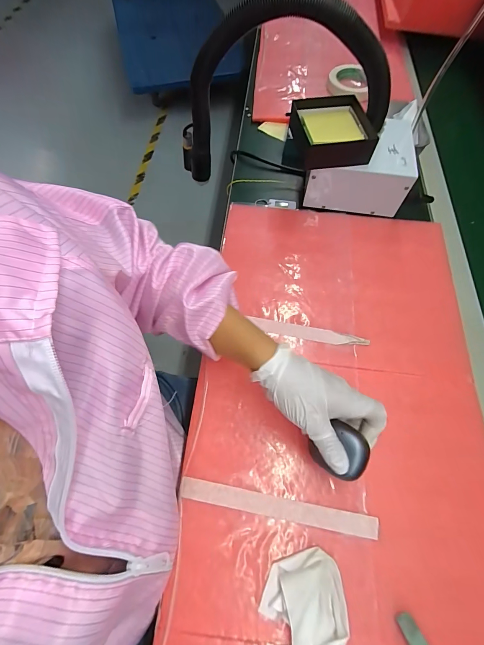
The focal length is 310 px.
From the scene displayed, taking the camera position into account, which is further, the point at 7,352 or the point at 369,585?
the point at 369,585

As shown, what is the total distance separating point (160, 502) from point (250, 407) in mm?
164

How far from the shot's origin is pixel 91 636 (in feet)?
0.63

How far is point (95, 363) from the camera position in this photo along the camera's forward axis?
0.687 ft

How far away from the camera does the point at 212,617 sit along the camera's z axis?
30.6 cm

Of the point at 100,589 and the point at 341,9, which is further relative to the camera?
the point at 341,9

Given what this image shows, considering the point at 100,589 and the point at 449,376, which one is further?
the point at 449,376

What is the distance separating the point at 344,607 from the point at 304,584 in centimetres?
3.8

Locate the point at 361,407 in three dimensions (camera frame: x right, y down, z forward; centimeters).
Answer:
(11.3, 7.8, 30.0)

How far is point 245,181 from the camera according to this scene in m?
0.56

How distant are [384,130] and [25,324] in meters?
0.56

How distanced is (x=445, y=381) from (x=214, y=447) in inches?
11.63

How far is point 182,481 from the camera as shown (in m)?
0.35

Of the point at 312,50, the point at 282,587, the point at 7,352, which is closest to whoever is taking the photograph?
the point at 7,352

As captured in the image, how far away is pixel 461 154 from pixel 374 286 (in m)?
1.02

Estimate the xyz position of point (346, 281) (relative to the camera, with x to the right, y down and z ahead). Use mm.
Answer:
(158, -64, 463)

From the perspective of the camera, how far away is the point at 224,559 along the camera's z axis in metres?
0.32

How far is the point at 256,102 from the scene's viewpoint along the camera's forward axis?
65.5 cm

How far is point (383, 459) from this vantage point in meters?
0.37

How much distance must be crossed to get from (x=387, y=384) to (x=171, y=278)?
29.7 centimetres

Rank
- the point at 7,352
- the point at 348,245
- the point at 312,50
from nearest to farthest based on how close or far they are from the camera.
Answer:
the point at 7,352 < the point at 348,245 < the point at 312,50

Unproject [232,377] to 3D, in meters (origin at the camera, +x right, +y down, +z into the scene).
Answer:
(-0.011, 0.067, 0.395)

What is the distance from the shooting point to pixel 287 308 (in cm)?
43.8
